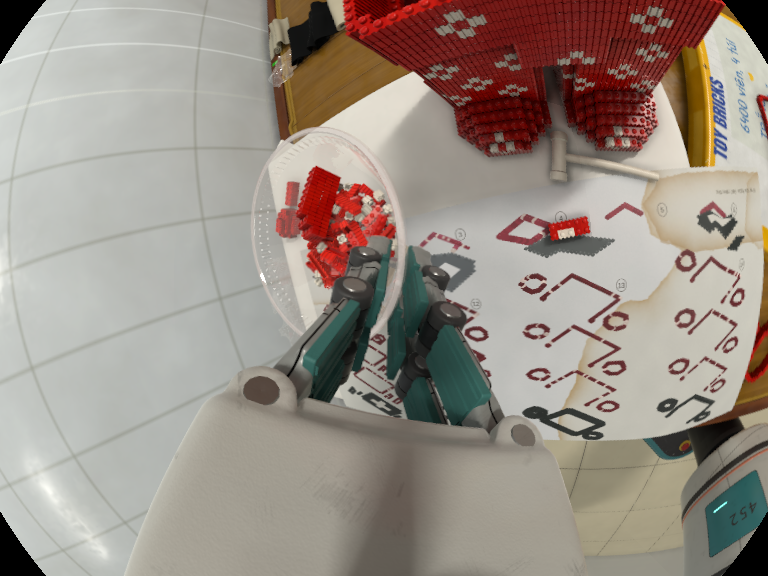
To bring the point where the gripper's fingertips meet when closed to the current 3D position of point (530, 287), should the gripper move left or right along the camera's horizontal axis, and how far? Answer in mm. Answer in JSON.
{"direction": "right", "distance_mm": 109}

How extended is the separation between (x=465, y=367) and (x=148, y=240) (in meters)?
0.65

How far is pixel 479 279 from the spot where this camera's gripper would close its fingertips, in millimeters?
95

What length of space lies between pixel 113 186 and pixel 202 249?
28.0 centimetres

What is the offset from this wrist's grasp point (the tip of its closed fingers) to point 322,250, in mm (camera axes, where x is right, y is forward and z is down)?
(-49, 48, -30)

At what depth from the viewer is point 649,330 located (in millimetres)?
128

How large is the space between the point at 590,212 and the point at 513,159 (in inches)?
2.69

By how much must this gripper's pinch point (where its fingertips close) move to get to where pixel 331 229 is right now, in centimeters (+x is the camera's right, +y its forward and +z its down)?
(-4.1, 4.2, -4.5)

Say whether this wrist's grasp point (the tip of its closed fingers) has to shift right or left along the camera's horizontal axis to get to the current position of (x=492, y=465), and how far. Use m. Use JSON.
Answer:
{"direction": "right", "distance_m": 0.019}

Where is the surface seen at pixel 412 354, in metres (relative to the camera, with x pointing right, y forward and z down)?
(0.012, 0.114, 0.029)

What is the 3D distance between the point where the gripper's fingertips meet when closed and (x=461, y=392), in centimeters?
8.3

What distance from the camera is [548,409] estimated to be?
0.19 m

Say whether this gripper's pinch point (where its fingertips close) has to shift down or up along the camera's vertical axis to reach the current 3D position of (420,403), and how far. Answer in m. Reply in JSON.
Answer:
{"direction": "down", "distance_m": 0.042}

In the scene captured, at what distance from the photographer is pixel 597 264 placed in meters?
0.15

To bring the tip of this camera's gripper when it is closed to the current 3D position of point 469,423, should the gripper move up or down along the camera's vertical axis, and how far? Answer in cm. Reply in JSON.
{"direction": "down", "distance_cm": 3.7}

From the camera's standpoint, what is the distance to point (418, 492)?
0.119ft

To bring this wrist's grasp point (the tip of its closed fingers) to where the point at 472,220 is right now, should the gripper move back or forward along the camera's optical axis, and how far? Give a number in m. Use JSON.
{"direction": "forward", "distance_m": 0.049}

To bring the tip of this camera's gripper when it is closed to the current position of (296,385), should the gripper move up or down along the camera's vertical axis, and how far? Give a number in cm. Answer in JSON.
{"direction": "down", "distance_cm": 2.1}

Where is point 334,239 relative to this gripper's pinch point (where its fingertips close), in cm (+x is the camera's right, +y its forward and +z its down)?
(-3.9, 4.3, -3.8)

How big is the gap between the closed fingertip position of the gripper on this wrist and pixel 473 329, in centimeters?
10.9
